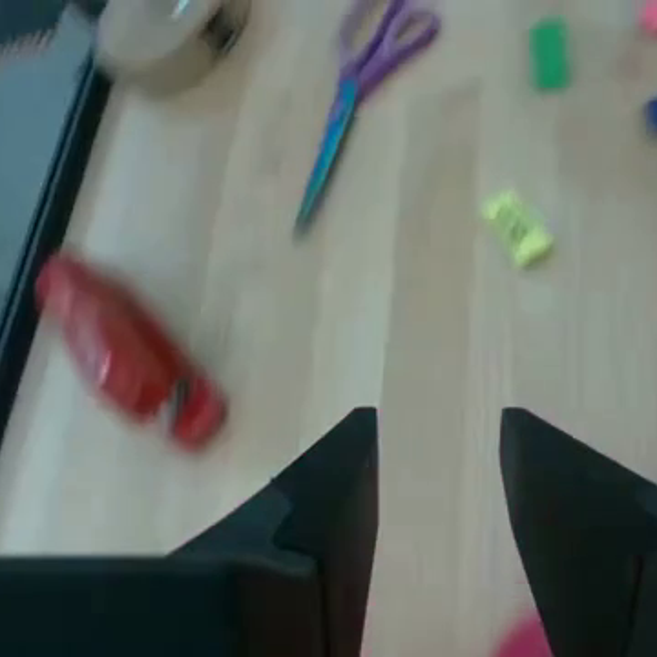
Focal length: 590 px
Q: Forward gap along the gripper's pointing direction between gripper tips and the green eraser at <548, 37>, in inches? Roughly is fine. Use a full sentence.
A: Measured along the approach axis, the fingertips are short of the green eraser at <548, 37> by 12 in.
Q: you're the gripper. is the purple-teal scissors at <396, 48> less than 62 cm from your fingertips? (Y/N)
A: Y
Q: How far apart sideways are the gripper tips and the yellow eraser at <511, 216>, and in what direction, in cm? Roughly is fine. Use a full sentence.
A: The sideways correction needed to align the end effector with the yellow eraser at <511, 216> is 6 cm to the right.
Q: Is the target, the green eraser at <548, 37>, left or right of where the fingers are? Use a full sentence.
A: In the photo, the green eraser at <548, 37> is found to the right of the gripper.
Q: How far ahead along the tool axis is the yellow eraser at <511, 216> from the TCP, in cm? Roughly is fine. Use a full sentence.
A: The forward distance from the fingertips along the approach axis to the yellow eraser at <511, 216> is 23 cm.
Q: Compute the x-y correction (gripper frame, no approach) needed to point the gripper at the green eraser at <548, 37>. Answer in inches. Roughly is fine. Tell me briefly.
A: You'd move 3 in to the right and 4 in up.
